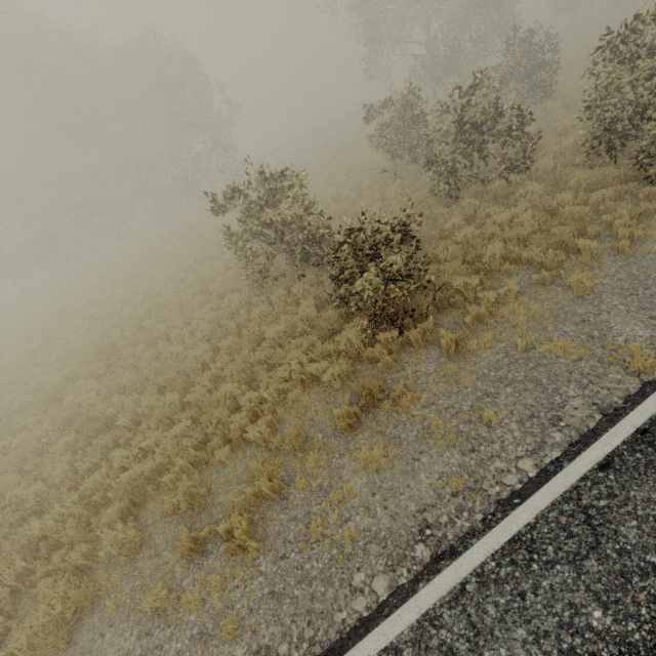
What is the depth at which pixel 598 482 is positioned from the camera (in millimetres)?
3705

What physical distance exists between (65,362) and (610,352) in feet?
49.7

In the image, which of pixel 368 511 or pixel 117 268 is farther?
pixel 117 268

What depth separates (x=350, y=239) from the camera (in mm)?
6750

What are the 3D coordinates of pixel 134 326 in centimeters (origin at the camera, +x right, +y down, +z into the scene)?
(-768, -6, 1304)

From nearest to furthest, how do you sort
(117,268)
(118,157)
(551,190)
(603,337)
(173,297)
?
(603,337)
(551,190)
(173,297)
(117,268)
(118,157)

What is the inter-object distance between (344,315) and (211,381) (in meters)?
3.82

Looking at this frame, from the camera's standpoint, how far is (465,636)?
10.3ft

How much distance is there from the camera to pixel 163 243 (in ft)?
74.1

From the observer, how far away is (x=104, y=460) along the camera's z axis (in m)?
7.34

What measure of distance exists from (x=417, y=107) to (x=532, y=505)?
1597 centimetres

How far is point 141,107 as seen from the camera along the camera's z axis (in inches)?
1020

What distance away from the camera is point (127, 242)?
2970 cm

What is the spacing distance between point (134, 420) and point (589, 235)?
11.6 metres

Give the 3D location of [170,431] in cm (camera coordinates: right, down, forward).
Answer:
(-335, 219, 698)

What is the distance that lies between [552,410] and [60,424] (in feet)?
36.9

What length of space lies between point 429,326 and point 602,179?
6.53 metres

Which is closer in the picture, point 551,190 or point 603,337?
point 603,337

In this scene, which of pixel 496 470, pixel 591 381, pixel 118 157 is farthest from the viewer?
pixel 118 157

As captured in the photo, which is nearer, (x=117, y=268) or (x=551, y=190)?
(x=551, y=190)

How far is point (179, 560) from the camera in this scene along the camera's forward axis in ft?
16.3

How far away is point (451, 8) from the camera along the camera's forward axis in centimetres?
2102
